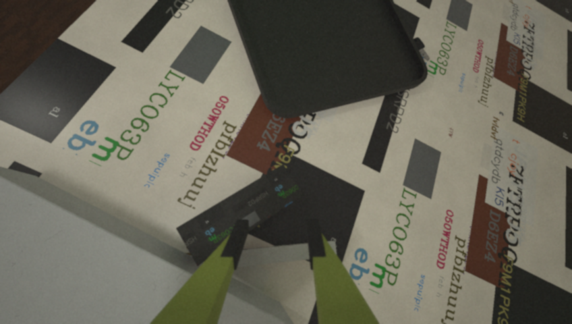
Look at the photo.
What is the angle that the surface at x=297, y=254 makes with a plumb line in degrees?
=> approximately 90 deg
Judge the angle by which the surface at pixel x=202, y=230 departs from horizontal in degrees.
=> approximately 0 deg
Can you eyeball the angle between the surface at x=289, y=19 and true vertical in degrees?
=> approximately 90 deg
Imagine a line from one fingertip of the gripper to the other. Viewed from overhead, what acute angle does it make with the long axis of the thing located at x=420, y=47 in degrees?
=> approximately 60 deg
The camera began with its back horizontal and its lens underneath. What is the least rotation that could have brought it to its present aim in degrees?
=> approximately 20 deg
